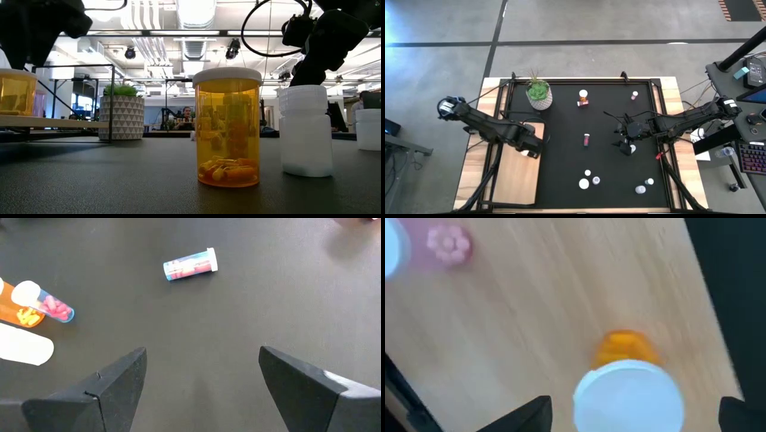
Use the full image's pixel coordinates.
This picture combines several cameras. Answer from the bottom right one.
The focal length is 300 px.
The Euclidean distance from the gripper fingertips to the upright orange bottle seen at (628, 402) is 0.004 m.
